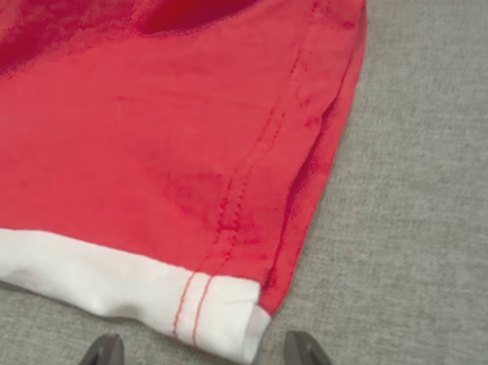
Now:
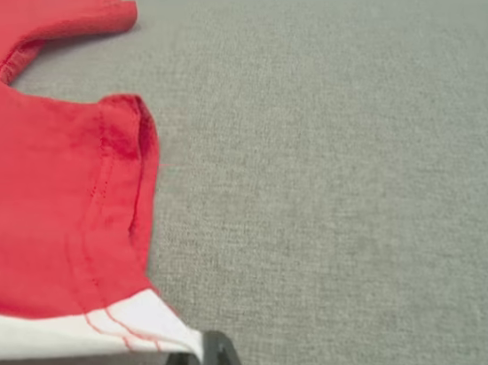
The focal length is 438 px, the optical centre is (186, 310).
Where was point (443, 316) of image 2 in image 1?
out of view
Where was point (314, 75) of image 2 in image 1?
out of view
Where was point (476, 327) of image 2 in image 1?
out of view
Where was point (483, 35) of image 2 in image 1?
out of view
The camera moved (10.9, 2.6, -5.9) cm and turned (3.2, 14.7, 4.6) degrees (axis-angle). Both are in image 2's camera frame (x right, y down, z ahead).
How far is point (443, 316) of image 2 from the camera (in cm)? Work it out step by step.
In image 1: out of view, so can't triangulate
Depth ≈ 15.0 cm
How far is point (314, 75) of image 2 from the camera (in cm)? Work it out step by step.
In image 1: out of view, so can't triangulate
Depth ≈ 24.0 cm
